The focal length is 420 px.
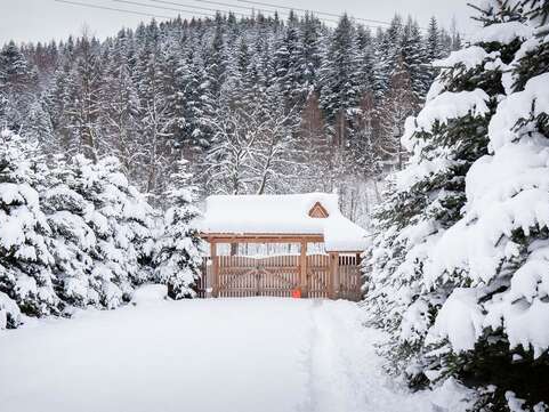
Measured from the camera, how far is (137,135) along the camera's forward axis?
32.0 m

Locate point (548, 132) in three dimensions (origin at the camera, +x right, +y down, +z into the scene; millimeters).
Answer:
(2307, -618, 3743)

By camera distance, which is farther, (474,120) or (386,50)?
(386,50)

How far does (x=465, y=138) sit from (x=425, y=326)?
2523 mm

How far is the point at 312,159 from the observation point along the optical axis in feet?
120

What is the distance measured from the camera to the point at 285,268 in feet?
60.4

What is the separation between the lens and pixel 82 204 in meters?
13.3

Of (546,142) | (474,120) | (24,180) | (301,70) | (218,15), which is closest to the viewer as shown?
(546,142)

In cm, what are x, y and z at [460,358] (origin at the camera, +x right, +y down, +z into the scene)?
(178, 147, 420)

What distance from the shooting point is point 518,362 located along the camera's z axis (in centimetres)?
381

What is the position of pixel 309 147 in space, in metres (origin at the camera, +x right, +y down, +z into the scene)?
(2.93, -4.90, 35.93)

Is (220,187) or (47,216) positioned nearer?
(47,216)

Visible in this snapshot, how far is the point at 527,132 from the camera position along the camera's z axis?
3705 mm

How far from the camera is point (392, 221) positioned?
758 cm

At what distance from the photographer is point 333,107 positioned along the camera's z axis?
41.7 metres

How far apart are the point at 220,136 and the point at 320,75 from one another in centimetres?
1651

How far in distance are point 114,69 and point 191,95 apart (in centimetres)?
671

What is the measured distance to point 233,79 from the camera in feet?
132

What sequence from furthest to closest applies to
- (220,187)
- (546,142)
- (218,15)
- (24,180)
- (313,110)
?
(218,15), (313,110), (220,187), (24,180), (546,142)

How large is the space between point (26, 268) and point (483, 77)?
11.3 meters

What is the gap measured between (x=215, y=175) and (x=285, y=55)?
21685mm

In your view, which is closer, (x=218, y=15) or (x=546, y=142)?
(x=546, y=142)

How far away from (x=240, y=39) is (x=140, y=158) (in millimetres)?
29519
